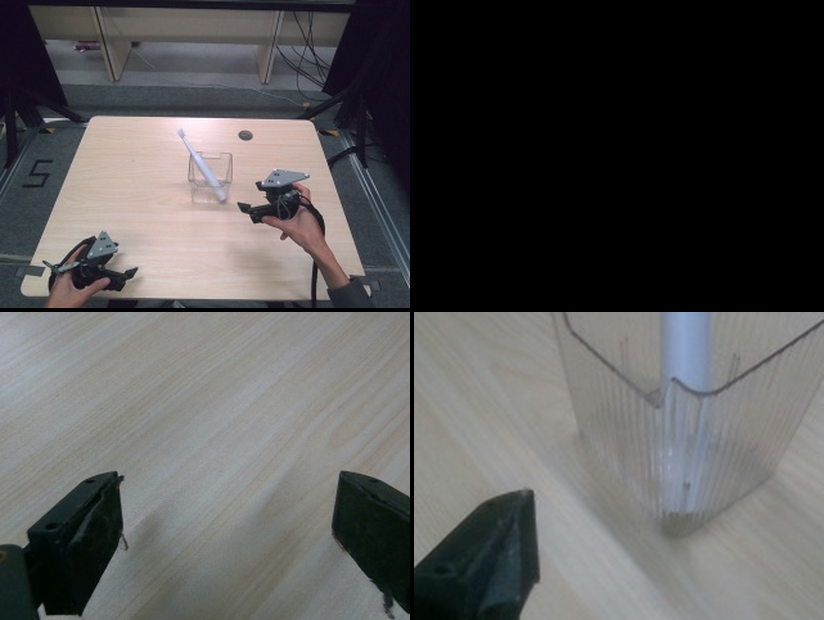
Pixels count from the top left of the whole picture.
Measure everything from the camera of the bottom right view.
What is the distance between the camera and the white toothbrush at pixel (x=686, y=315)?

20.2 centimetres

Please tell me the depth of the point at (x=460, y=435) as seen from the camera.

27.7 centimetres

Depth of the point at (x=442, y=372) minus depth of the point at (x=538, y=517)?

7.4 centimetres

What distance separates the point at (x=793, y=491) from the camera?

24.4 centimetres

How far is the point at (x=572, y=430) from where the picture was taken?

27.6 centimetres

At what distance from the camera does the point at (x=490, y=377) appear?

30.9 centimetres

